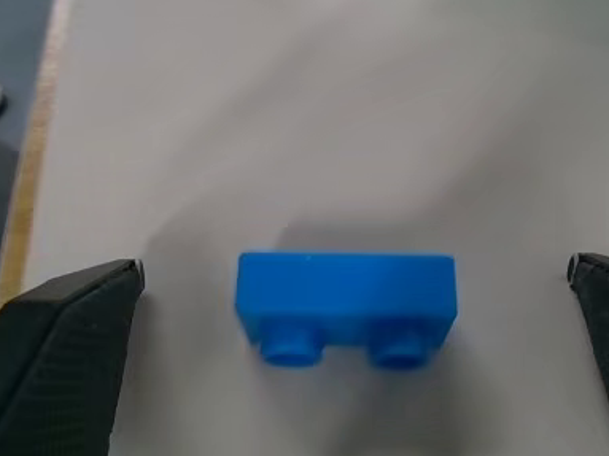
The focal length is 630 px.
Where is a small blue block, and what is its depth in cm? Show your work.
Pixel: (347, 304)
Endpoints: (235, 308), (456, 312)
Apparent size = √((456 − 235)² + (312 − 308)²) = 221 px
Physical size ≈ 3.0 cm
Distance = focal length × physical size / apparent size = 630 × 3.0 / 221 = 8.6 cm
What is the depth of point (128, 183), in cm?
11.0
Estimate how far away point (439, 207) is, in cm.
10.8
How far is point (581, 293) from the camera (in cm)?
10.0
